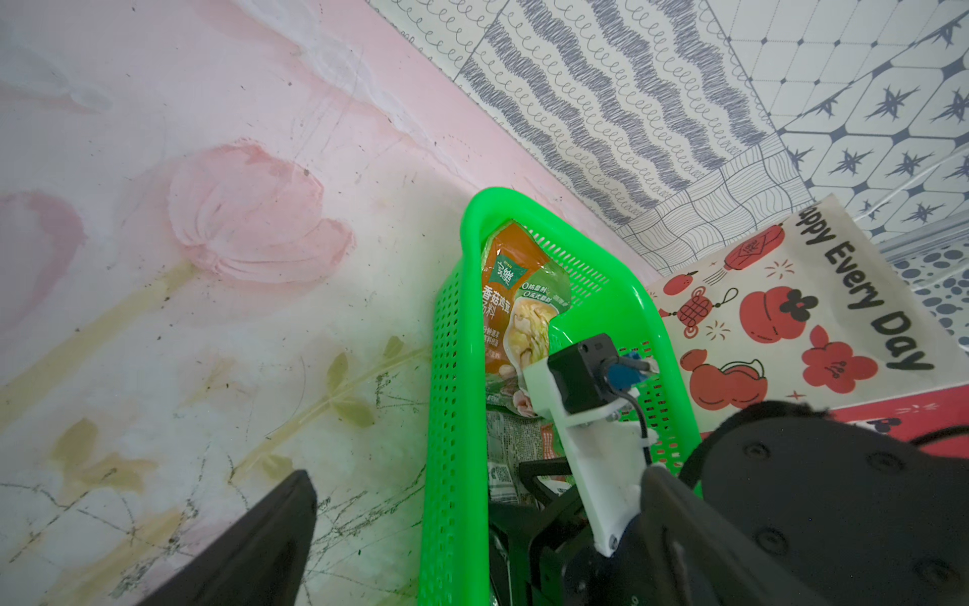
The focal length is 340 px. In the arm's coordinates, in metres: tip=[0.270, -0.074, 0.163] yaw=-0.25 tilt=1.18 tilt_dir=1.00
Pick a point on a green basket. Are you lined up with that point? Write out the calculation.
Green basket: pixel (613, 308)
Spot straight below the gripper: (319, 516)
Error right in the picture ≈ 0.240 m
Error up in the picture ≈ 0.185 m
Picture right, in the arm's axes = (cos(yaw), sin(yaw)) = (cos(-0.25), sin(-0.25)) = (0.969, -0.247)
Picture up, in the arm's axes = (-sin(yaw), cos(yaw)) = (0.247, 0.969)
Move = error right * picture right + error up * picture up = 0.240 * (0.969, -0.247) + 0.185 * (0.247, 0.969) = (0.278, 0.120) m
New position = tip + move = (0.270, -0.074) + (0.278, 0.120) = (0.548, 0.046) m
Length of the move = sqrt(0.278^2 + 0.120^2) = 0.303 m
Lined up (within 0.02 m)? 0.303 >= 0.02, so no
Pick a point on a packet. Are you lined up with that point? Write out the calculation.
Packet: pixel (526, 289)
Spot straight below the gripper: (319, 516)
Error right in the picture ≈ 0.129 m
Error up in the picture ≈ 0.173 m
Picture right, in the arm's axes = (cos(yaw), sin(yaw)) = (cos(-0.25), sin(-0.25)) = (0.969, -0.247)
Picture up, in the arm's axes = (-sin(yaw), cos(yaw)) = (0.247, 0.969)
Move = error right * picture right + error up * picture up = 0.129 * (0.969, -0.247) + 0.173 * (0.247, 0.969) = (0.168, 0.136) m
New position = tip + move = (0.270, -0.074) + (0.168, 0.136) = (0.438, 0.062) m
Length of the move = sqrt(0.168^2 + 0.136^2) = 0.216 m
Lined up (within 0.02 m)? 0.216 >= 0.02, so no
